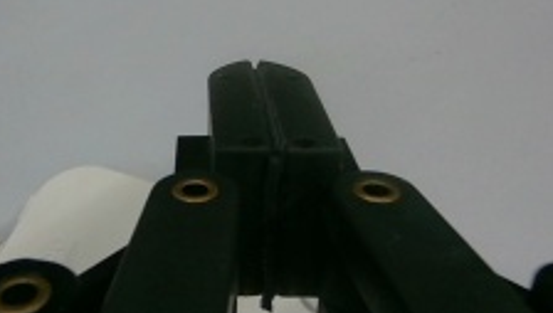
<question>Could you estimate how far the power strip at 77,213 is from the camera?</question>
<answer>Maybe 15.2cm.</answer>
<question>Could you estimate how far the point at 1,20 is from the camera?</question>
<answer>Maybe 23.1cm.</answer>
<question>Could you estimate how far the point at 485,126 is from the camera?</question>
<answer>Maybe 23.2cm.</answer>
<question>Could you estimate how far the point at 435,70 is from the camera?</question>
<answer>Maybe 24.7cm.</answer>
<question>Could you estimate how far the point at 13,35 is from the camera?</question>
<answer>Maybe 22.6cm.</answer>
